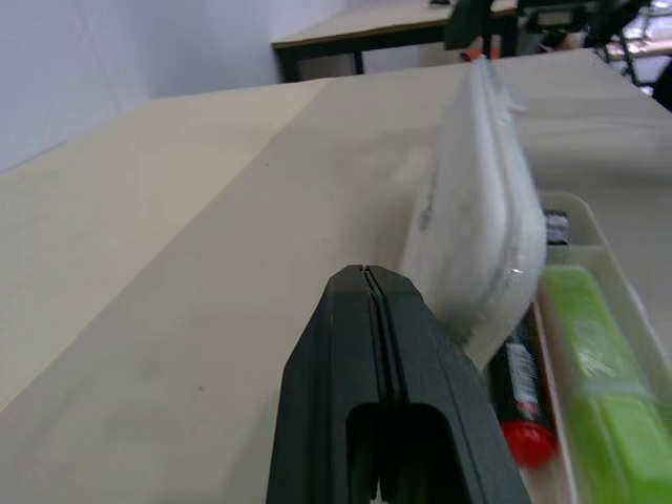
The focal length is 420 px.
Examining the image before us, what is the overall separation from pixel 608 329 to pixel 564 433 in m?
0.045

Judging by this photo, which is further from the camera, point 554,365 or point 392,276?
point 554,365

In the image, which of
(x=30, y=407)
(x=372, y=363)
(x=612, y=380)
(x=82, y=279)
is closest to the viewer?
(x=372, y=363)

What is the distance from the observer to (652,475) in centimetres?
11.0

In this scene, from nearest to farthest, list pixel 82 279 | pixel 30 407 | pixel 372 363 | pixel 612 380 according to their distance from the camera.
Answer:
pixel 372 363 → pixel 612 380 → pixel 30 407 → pixel 82 279

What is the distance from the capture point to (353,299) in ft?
0.238

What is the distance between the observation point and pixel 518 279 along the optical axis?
7.5 centimetres

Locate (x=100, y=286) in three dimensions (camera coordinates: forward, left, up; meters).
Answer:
(0.281, 0.159, -0.022)

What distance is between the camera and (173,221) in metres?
0.348

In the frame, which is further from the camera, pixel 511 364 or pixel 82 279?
pixel 82 279

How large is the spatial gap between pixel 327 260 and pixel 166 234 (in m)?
0.151

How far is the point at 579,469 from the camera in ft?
0.420

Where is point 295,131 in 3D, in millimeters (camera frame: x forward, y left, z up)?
(505, 48, 149)

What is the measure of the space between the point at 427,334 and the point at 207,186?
0.369 meters

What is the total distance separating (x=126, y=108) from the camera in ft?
2.455

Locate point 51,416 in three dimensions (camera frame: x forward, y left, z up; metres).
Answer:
(0.191, 0.131, -0.075)

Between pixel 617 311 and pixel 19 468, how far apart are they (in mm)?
263

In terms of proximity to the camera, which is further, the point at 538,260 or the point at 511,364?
the point at 511,364

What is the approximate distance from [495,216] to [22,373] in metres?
0.251

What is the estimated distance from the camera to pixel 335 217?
11.76 inches

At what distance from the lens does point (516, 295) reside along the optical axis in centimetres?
7.5

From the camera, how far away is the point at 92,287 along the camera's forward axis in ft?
0.922
